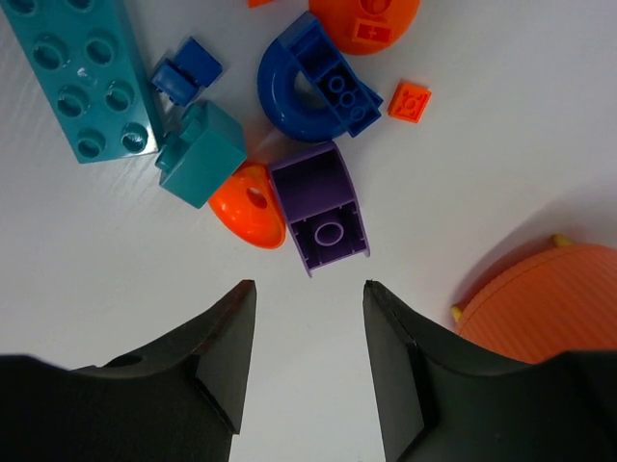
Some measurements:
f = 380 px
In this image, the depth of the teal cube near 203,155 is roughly 14.4 centimeters.
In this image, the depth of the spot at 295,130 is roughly 16.4 centimeters.
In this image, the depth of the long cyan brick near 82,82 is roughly 12.9 centimeters.
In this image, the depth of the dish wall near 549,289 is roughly 23.0 centimeters.
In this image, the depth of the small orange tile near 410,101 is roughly 18.0 centimeters.
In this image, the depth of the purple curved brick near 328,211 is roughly 16.7 centimeters.
